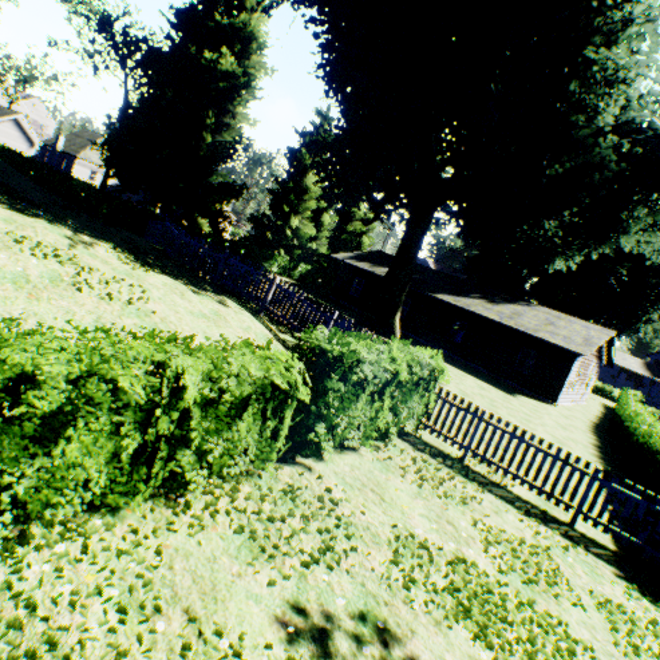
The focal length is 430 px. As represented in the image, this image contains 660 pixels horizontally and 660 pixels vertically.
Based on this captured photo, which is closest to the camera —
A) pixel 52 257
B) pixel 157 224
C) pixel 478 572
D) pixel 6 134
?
pixel 478 572

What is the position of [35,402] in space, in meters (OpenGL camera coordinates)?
(-2.34, -0.56, -3.50)

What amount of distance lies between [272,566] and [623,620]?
560cm

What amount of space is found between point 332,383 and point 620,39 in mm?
17820

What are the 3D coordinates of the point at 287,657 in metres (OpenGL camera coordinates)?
(-0.37, -2.86, -3.99)

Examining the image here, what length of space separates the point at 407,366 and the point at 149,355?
18.8ft

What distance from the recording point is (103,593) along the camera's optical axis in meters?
3.93

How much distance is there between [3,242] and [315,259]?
38.7m

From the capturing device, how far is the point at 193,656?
372 centimetres

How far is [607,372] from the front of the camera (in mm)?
69509

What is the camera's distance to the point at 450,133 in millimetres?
29978

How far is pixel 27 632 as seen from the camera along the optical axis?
135 inches

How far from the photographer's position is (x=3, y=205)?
996 cm

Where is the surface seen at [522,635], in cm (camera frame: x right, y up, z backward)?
(237, -372, -551)

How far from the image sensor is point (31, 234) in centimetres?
872

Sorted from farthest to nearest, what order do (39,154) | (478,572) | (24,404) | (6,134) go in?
(39,154), (6,134), (478,572), (24,404)

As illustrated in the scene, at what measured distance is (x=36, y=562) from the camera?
396 cm

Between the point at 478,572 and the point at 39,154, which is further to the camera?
the point at 39,154

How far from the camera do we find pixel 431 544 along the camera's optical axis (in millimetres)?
6636

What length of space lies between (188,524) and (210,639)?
140 cm

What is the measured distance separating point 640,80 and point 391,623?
80.6 ft

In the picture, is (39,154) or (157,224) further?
(39,154)

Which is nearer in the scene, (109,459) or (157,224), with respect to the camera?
(109,459)
